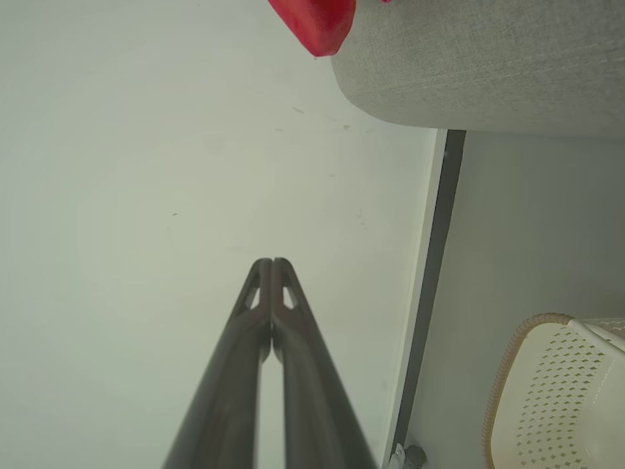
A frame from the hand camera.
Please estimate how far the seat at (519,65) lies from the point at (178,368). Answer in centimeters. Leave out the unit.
83

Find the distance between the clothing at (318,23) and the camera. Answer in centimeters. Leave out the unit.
19

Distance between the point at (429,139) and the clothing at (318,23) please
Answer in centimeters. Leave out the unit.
53

